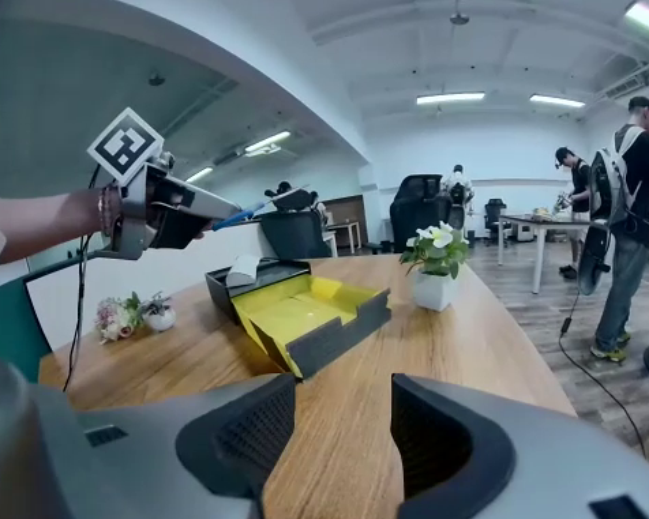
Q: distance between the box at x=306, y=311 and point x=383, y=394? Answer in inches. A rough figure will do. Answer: 9in.
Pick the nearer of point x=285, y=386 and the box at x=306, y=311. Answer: Point x=285, y=386.
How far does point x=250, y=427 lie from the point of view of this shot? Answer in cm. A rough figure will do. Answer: 7cm.
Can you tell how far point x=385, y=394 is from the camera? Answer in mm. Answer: 179mm.
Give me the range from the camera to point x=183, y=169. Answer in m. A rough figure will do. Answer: 4.90m.
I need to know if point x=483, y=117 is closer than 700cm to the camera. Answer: Yep.
